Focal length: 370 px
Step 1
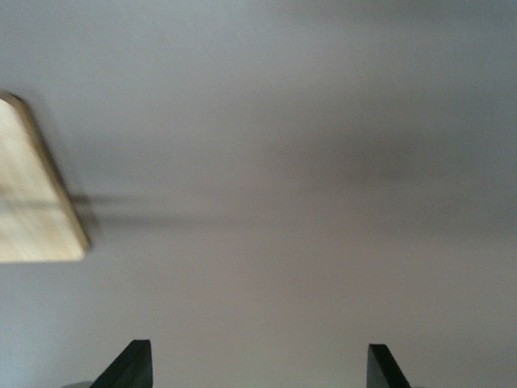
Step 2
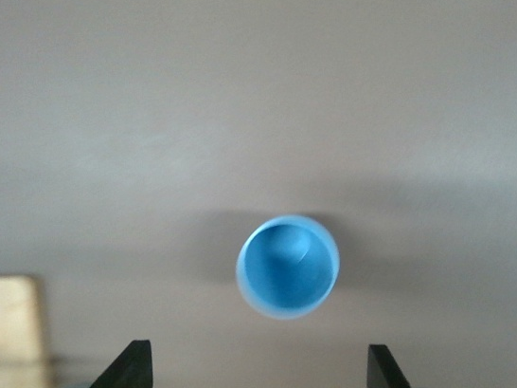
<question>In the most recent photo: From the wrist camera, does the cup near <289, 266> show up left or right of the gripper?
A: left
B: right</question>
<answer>B</answer>
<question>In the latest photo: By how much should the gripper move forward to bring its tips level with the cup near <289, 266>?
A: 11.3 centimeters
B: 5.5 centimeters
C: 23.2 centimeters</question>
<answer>C</answer>
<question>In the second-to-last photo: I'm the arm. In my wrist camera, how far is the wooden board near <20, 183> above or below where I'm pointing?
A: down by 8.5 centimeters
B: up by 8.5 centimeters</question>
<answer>B</answer>
